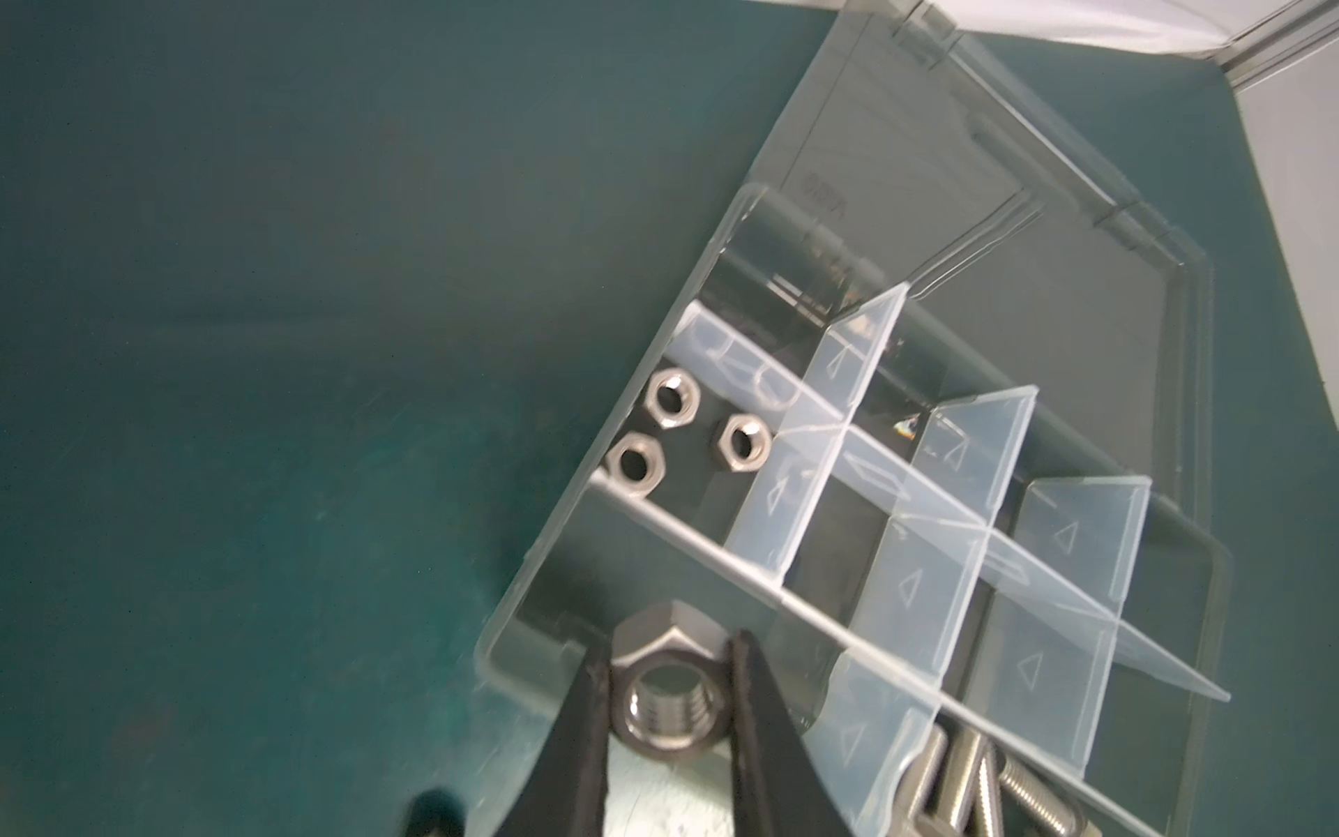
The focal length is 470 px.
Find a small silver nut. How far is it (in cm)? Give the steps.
Position in the image: (741, 443)
Edge pixels: (713, 442), (772, 442)
Apparent size = 772 − 713 = 59 px
Real size ≈ 2.7 cm
Depth = focal length × real size / apparent size = 470 × 2.7 / 59 = 21.5 cm
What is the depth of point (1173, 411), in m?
0.298
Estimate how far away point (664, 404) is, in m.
0.211
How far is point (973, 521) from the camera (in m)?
0.187
